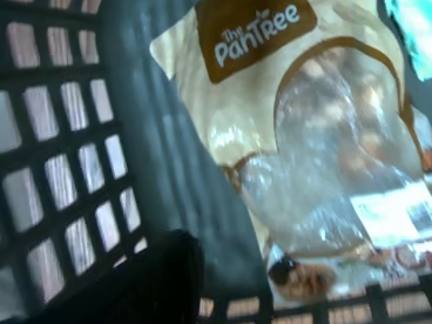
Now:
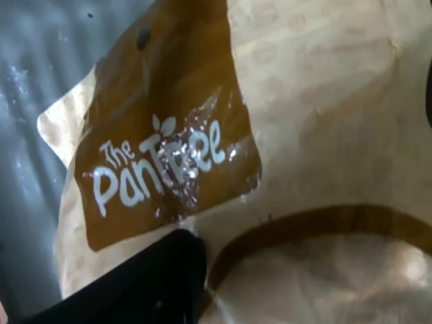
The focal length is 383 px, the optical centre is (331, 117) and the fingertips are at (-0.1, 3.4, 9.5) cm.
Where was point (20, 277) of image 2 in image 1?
[132, 147]
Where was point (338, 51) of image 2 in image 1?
out of view
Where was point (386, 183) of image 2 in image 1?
[363, 33]
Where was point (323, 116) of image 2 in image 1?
[339, 1]
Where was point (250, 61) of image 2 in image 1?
out of view
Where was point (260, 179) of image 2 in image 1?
[316, 24]
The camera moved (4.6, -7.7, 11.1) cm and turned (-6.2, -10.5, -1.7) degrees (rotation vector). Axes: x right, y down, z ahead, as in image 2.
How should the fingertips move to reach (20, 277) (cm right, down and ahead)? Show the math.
In image 1: (132, 147)
Lens distortion: small
Without the rotation = (132, 147) rotated by (6.2, 10.5, 1.7) degrees = (214, 100)
Parallax in x = 214 - 20 = 194 px
Pixels from centre = 214 - 331 = -117 px
Depth = (focal length × move right - pixels from centre × move ahead) / parallax = (383 × 4.6 - (-117) × 11.1) / 194 = (1761.8 - (-1298.7)) / 194 = 3060.5 / 194 = 15.8 cm
Right of the camera ≈ -13.0 cm
Down from the camera ≈ 6.7 cm
From the fingertips = (right, down, depth) - fingertips = (-13.0, 6.7, 15.8) - (-0.1, 3.4, 9.5) = (-12.9, 3.3, 6.3) cm
Between the fingers? no
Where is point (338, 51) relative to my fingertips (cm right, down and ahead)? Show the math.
In image 1: out of view, so can't triangulate
Depth ≈ 8.3 cm
Right of the camera = (x - centre x) × depth / focal length = (338 - 331) × 8.3 / 383 = 0.2 cm
Down from the camera = (y - centre y) × depth / focal length = (51 - 117) × 8.3 / 383 = -1.4 cm
From the fingertips = (right, down, depth) - fingertips = (0.2, -1.4, 8.3) - (-0.1, 3.4, 9.5) = (0.3, -4.8, -1.2) cm
Between the fingers? no
